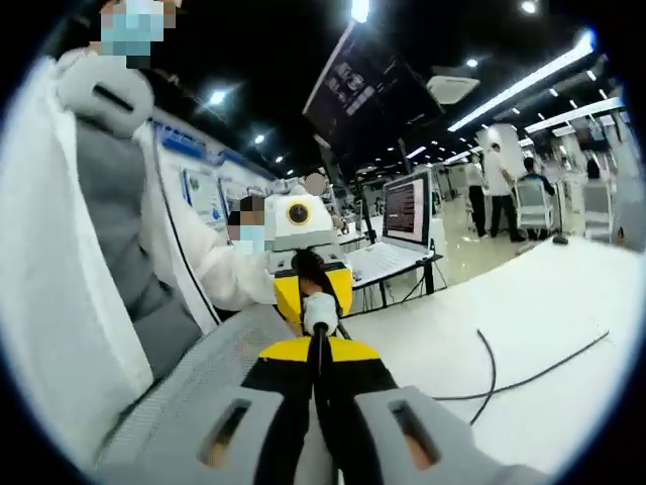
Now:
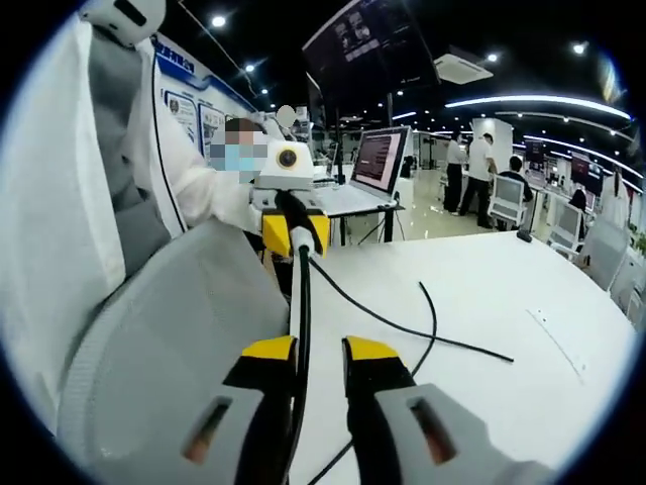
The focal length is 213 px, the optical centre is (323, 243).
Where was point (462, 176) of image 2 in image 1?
[485, 196]
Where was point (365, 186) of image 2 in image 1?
[399, 241]
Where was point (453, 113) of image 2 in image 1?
[458, 135]
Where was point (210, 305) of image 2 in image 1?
hidden
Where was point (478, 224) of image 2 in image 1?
[512, 240]
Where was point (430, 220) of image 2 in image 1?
[465, 252]
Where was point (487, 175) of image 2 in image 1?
[507, 188]
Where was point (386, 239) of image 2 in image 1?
[428, 291]
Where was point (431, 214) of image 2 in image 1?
[464, 245]
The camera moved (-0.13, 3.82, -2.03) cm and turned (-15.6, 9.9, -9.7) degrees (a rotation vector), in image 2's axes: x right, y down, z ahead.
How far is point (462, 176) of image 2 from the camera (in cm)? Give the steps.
In image 1: (485, 196)
Lens distortion: too large to triangulate
Depth ≈ 311.0 cm
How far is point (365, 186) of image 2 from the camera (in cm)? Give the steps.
In image 1: (399, 241)
Lens distortion: small
Corrected for the turn = (399, 241) rotated by (15.6, -9.9, 9.7) degrees = (365, 193)
Parallax in y = 193 - 186 = 7 px, too small to triangulate
Depth ≈ 76.6 cm
